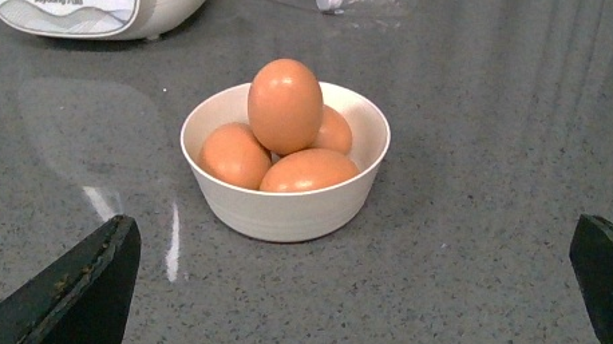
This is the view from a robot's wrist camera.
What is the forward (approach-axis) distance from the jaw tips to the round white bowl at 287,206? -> Roughly 13 centimetres.
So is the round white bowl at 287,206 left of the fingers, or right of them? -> Easy: left.
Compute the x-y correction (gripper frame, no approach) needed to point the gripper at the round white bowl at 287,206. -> It's 2 centimetres to the left and 10 centimetres down in the gripper's frame.
